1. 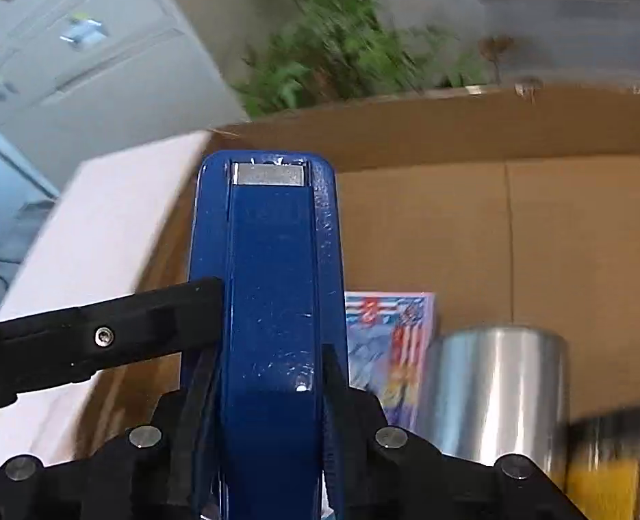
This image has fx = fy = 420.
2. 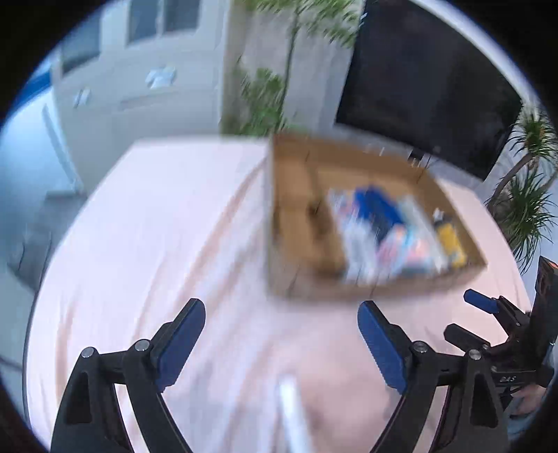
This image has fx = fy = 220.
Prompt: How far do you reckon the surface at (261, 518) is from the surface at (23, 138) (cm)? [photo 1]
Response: 123.6 cm

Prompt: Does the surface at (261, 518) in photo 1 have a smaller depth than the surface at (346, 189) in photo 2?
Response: yes

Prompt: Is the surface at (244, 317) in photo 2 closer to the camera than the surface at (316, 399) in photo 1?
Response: no

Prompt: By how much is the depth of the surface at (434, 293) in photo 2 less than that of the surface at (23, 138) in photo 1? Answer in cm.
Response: 60.0 cm

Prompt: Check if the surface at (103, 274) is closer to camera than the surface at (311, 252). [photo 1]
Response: no

